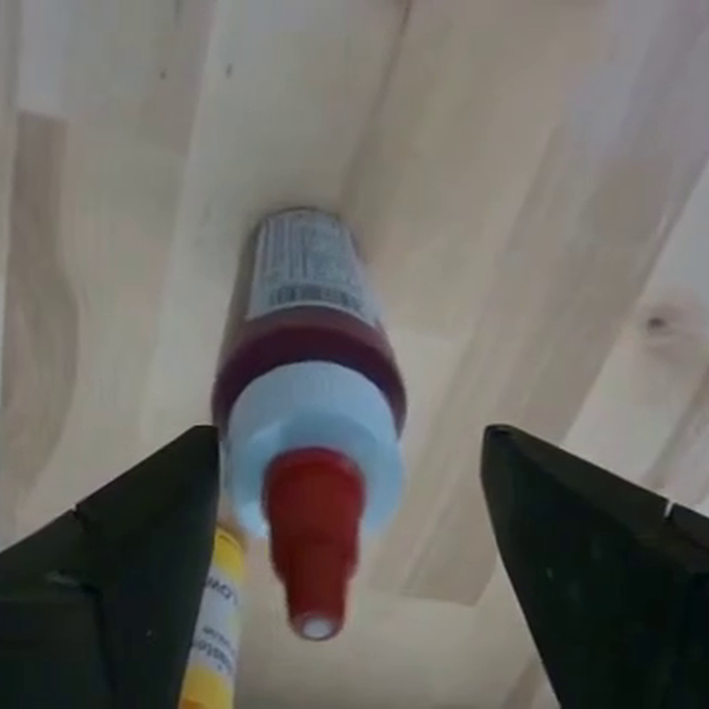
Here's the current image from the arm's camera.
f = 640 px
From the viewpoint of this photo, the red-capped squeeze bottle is 3.6 in away.
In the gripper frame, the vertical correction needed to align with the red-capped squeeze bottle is 0.7 in up.
